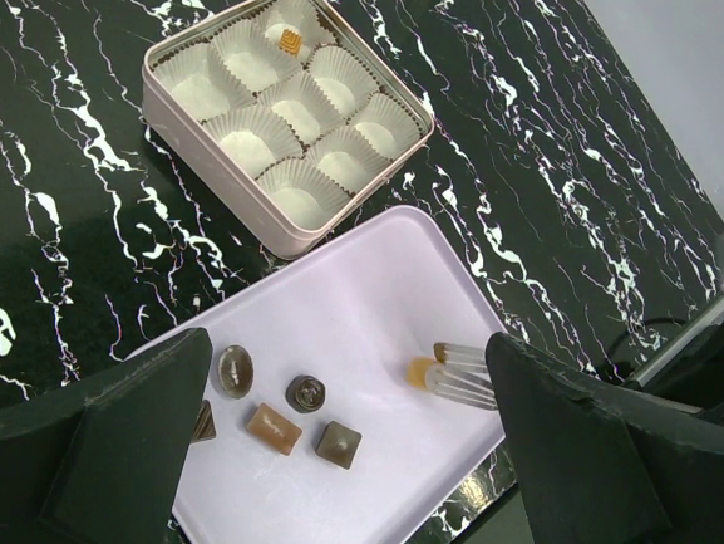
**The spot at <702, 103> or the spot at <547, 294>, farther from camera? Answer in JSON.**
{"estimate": "spot at <702, 103>"}

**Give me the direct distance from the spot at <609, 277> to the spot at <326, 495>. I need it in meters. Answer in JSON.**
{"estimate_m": 0.401}

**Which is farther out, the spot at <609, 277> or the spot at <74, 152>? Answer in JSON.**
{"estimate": "spot at <609, 277>"}

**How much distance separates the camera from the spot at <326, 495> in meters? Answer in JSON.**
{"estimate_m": 0.352}

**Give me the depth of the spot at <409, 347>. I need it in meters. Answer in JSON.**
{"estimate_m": 0.419}

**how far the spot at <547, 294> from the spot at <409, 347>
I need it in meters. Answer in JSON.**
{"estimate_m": 0.182}

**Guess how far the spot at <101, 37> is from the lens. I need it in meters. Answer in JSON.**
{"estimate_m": 0.397}

